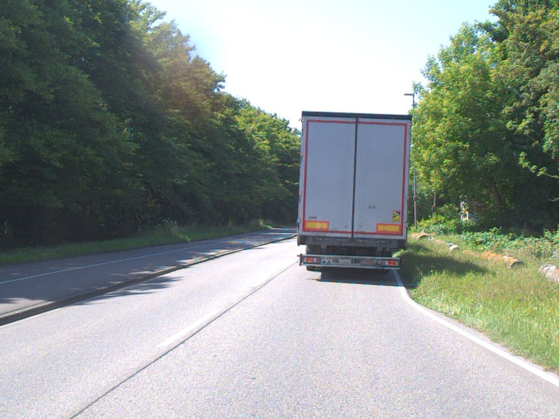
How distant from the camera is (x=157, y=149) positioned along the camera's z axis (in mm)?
40275

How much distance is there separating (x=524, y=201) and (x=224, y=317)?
27.2 metres

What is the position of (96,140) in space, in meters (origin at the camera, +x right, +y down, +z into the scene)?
(-7.12, -2.57, 28.05)

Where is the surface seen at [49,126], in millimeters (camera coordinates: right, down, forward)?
(-9605, -3293, 30232)

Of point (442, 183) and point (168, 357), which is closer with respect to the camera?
point (168, 357)

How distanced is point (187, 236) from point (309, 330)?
32.6 metres

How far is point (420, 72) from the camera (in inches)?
1453

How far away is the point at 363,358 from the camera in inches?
296

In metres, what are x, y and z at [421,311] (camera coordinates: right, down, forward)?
(2.26, 1.56, 11.21)

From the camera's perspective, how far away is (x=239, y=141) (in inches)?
2583

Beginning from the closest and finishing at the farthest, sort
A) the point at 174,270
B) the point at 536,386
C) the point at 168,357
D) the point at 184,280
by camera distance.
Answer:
the point at 536,386 < the point at 168,357 < the point at 184,280 < the point at 174,270

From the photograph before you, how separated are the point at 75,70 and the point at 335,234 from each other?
19341 mm

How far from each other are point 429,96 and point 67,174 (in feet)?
59.6

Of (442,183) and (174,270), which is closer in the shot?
(174,270)

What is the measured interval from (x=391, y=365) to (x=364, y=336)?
1.74 meters

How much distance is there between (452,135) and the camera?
1318 inches

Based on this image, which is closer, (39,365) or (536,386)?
(536,386)

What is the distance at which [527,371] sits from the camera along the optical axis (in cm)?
688

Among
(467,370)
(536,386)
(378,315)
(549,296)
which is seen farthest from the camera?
(549,296)

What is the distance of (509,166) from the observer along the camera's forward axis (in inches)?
1363

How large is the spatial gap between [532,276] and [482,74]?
21506mm

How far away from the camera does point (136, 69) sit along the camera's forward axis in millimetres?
40533

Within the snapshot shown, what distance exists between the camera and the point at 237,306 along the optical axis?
11648mm
